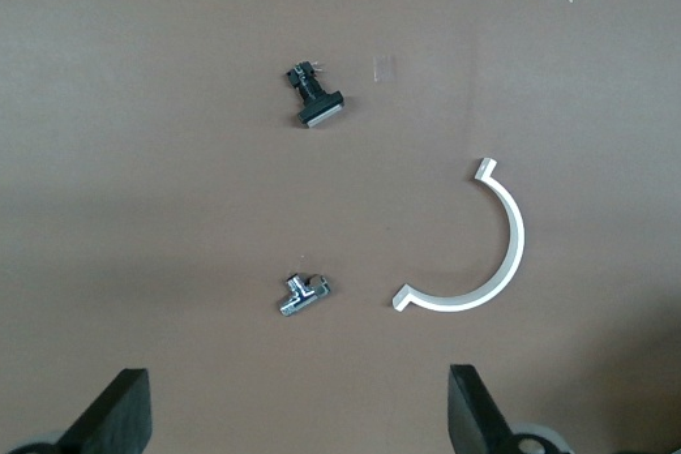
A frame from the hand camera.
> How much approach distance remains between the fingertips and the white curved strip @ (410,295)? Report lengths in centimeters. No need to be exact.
approximately 39 cm
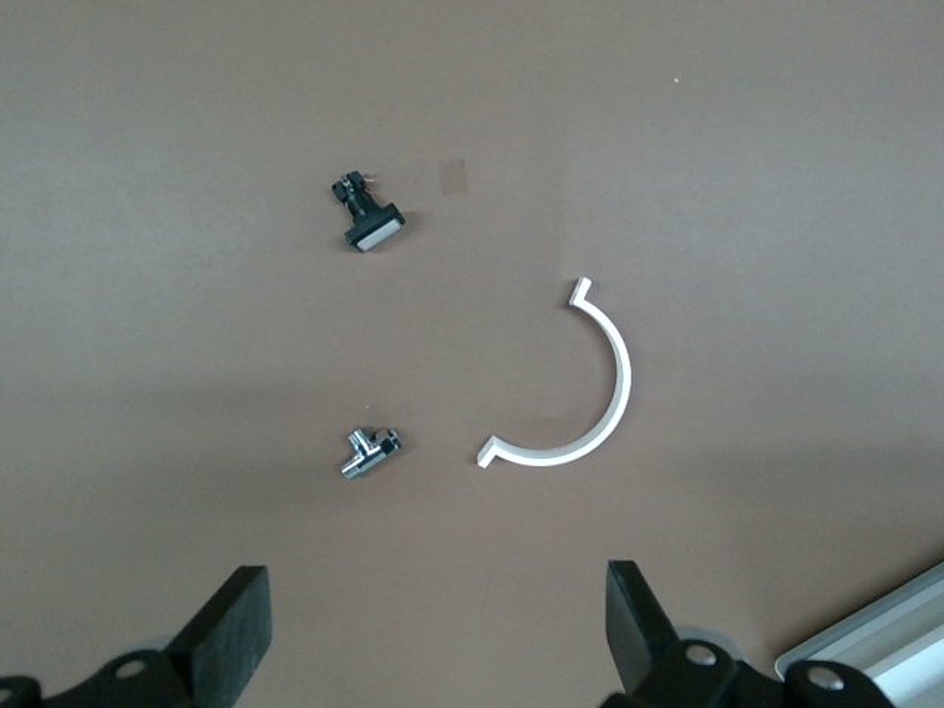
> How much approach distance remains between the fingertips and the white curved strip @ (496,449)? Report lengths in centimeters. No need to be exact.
approximately 36 cm
